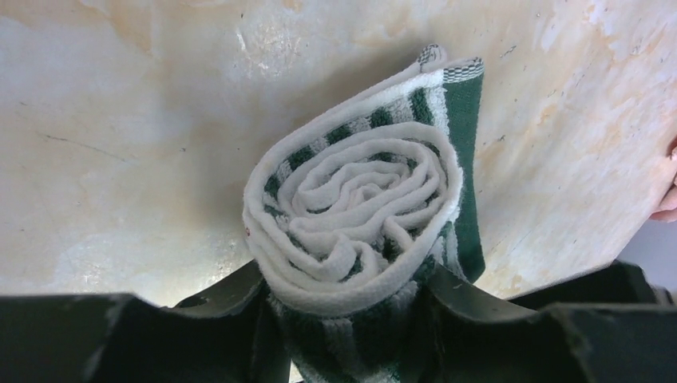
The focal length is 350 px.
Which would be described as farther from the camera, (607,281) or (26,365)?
(607,281)

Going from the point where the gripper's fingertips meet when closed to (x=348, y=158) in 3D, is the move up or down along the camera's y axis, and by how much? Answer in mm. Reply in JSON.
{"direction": "up", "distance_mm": 31}

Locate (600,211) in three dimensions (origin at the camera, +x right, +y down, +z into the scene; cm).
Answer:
(29.7, 2.3, 39.5)

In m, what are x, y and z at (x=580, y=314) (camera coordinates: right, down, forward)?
(0.022, 0.012, 0.032)

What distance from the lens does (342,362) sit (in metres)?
0.098

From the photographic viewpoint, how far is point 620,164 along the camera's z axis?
0.348 meters

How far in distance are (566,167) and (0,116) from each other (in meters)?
0.327

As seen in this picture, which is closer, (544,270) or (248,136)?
(248,136)

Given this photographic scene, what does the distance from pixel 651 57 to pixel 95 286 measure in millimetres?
366

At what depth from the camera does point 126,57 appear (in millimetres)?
89

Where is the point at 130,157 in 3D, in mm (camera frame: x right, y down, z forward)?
(-64, -10, 102)

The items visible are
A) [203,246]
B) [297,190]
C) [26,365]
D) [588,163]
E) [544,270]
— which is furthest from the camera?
[544,270]

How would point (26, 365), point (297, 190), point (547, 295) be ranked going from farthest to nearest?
1. point (547, 295)
2. point (297, 190)
3. point (26, 365)

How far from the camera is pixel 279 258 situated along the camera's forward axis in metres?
0.095

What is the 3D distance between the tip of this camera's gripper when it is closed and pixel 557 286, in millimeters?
110

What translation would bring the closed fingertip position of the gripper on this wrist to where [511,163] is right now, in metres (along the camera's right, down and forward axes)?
(0.110, -0.038, 0.077)

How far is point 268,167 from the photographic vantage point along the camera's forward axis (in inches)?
4.37

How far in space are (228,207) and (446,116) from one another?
0.296 feet

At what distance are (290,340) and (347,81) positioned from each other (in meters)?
0.090

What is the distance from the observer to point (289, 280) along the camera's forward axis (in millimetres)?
92

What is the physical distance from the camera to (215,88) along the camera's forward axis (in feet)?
0.344

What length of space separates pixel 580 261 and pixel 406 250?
1.614 feet

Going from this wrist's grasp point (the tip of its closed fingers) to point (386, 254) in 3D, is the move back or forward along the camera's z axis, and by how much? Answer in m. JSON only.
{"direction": "back", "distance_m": 0.048}

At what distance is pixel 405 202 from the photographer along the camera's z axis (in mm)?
106

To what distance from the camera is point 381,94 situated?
0.117 m

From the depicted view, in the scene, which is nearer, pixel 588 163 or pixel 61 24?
pixel 61 24

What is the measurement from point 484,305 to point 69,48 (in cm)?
11.2
